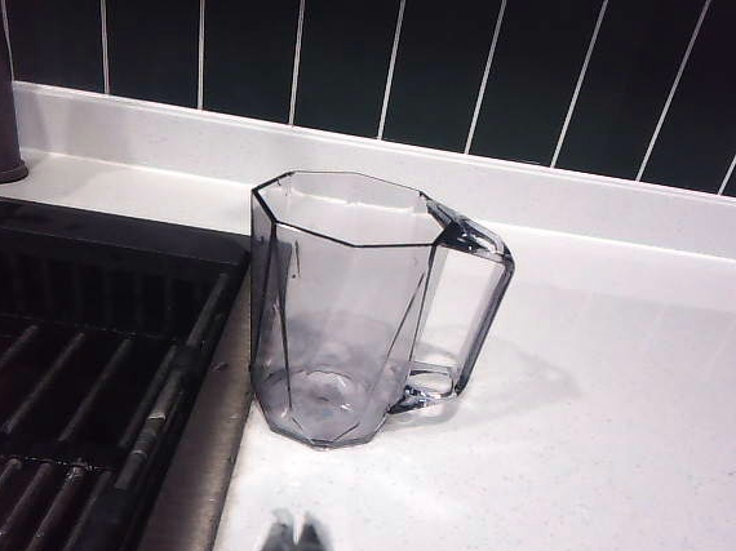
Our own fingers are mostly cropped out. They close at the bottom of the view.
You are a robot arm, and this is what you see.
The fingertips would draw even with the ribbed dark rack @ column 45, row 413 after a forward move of 0.191 m.
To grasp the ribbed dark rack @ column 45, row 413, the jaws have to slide left.
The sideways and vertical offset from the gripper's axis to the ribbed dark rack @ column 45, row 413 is 0.170 m left and 0.147 m down.
